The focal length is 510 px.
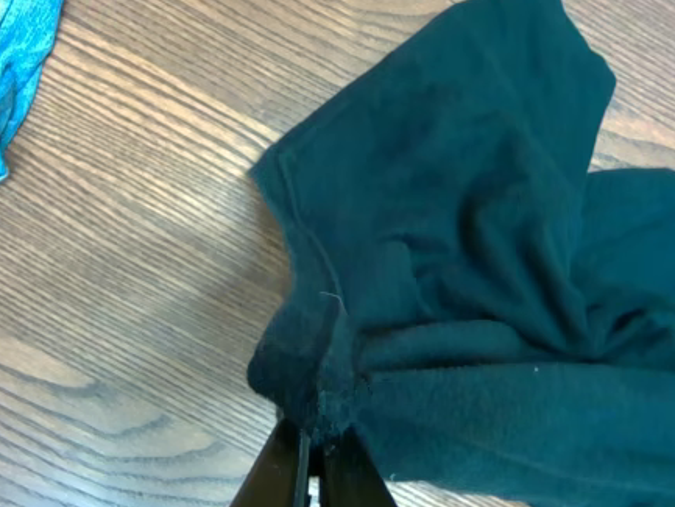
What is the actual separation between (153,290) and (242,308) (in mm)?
47

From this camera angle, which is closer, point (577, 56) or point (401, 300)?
point (401, 300)

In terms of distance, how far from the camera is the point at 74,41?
0.268 meters

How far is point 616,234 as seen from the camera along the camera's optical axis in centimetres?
29.8

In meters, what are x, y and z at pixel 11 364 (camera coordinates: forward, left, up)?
(0.246, 0.164, -0.056)

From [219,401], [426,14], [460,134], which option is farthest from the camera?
[426,14]

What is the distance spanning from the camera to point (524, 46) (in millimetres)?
301

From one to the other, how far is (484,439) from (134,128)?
0.244 metres

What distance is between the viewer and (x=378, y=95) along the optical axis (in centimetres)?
28.3

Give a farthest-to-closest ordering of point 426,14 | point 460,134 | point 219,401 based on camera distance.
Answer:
point 426,14
point 460,134
point 219,401

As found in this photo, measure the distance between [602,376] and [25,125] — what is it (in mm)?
333

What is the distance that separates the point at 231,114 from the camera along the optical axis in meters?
0.278

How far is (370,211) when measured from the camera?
0.897ft

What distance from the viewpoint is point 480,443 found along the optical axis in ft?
0.842

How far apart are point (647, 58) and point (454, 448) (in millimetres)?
269

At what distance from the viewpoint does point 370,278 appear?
0.267 meters

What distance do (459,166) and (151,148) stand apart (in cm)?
16.7

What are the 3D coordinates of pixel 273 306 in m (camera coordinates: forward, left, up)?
(0.271, 0.034, -0.028)

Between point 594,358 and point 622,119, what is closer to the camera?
point 594,358

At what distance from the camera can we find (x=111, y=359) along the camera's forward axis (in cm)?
25.5

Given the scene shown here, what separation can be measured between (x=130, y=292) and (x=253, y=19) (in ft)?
0.545

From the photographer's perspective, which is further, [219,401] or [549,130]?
[549,130]

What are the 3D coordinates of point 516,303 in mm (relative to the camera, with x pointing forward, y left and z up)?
(277, -97, -27)
